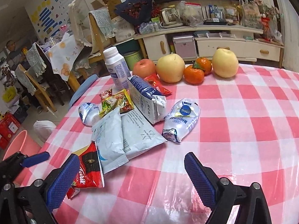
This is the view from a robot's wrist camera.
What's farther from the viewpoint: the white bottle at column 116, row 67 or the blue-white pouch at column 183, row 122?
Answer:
white bottle
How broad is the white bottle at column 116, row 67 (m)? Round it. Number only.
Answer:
0.06
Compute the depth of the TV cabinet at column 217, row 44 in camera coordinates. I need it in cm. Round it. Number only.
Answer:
92
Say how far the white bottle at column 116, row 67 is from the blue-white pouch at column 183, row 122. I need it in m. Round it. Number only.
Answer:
0.23
